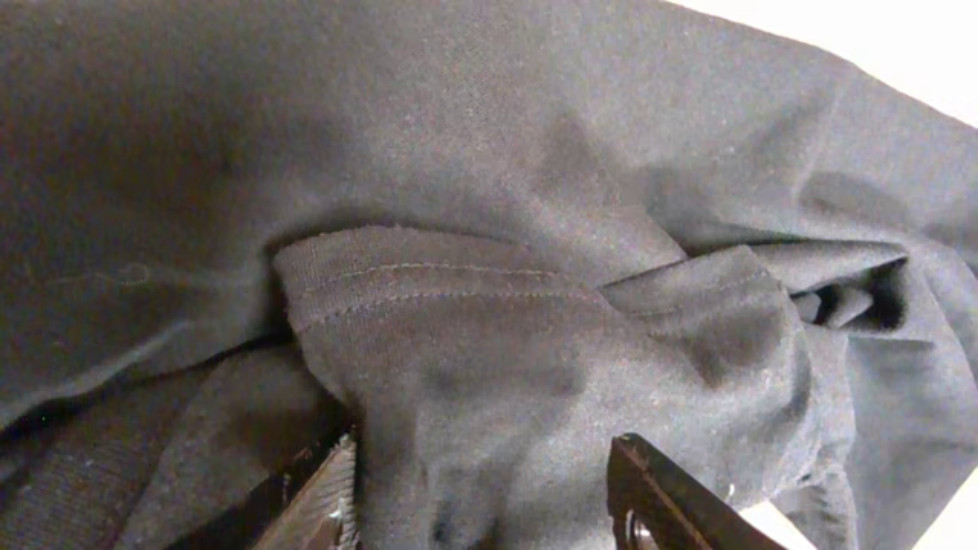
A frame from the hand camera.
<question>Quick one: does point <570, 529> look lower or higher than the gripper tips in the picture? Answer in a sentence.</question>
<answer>In the picture, point <570, 529> appears lower than the gripper tips.</answer>
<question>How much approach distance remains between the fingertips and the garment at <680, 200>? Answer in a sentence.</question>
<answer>Along the gripper's pointing direction, the garment at <680, 200> lies ahead of the fingertips by 0.093 metres.</answer>
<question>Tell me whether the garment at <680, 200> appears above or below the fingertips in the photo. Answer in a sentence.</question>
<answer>In the photo, the garment at <680, 200> is above the fingertips.</answer>
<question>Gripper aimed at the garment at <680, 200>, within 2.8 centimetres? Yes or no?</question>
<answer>no</answer>
